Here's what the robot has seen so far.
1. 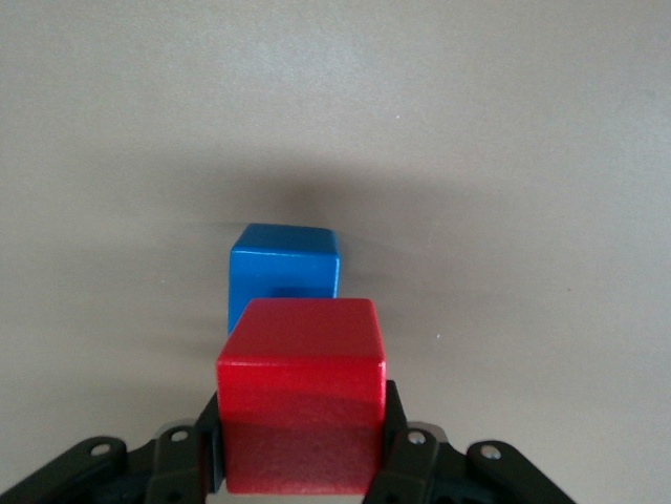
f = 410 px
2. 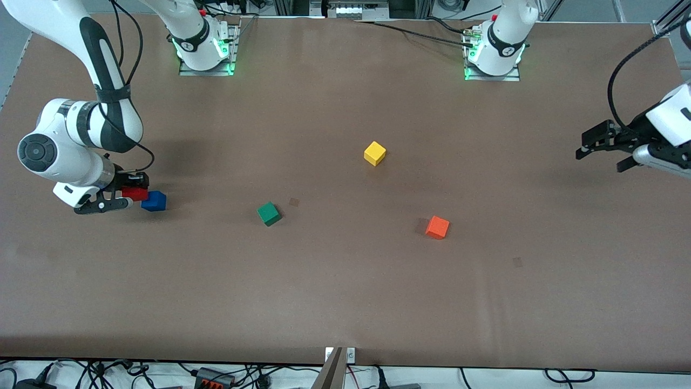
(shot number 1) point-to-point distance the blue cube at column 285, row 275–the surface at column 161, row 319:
10.1cm.
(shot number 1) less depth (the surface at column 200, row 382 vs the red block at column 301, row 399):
The red block at column 301, row 399.
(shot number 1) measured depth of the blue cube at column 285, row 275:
18.4cm.
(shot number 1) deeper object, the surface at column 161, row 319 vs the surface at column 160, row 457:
The surface at column 161, row 319.
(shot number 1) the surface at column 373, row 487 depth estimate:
8.9cm.
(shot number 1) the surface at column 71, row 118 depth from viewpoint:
20.3cm.
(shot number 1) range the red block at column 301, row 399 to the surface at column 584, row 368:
22.6cm.
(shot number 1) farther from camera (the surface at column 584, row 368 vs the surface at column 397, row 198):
The surface at column 584, row 368.
